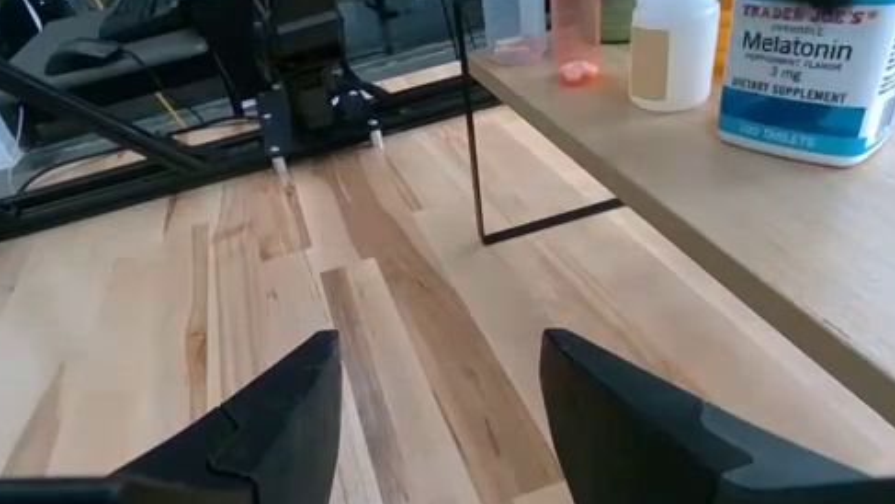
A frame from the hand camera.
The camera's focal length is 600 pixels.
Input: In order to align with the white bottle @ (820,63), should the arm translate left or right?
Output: right
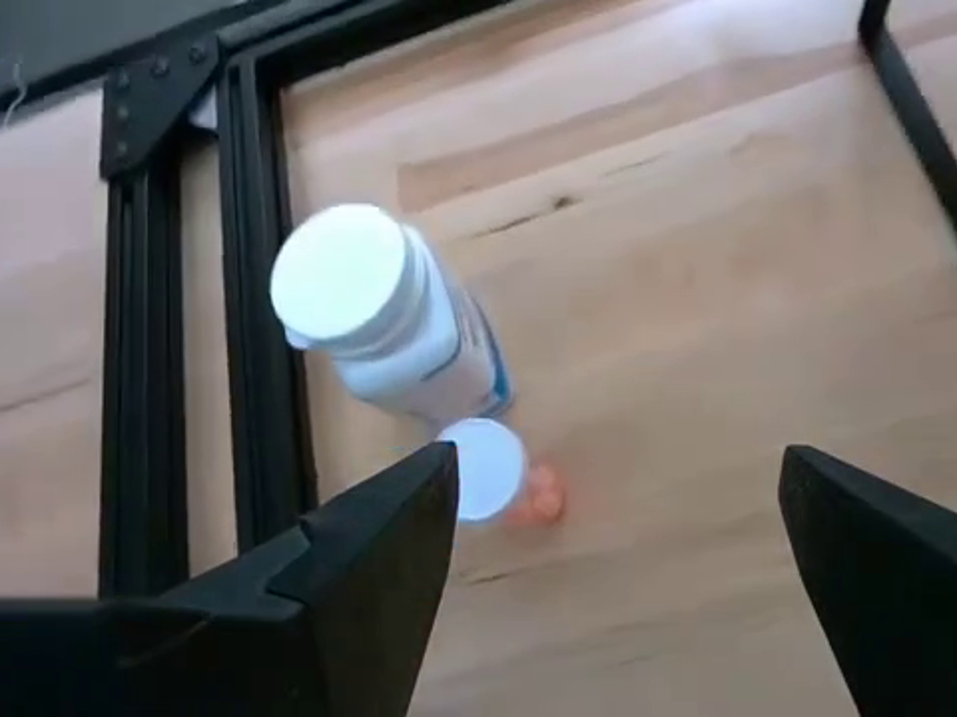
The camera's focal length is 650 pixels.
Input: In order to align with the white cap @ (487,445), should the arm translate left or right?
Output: left
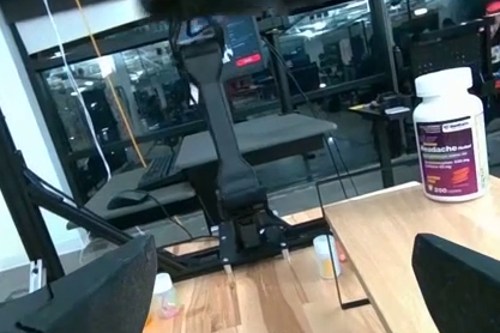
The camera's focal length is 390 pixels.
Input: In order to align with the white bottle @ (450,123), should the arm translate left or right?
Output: right
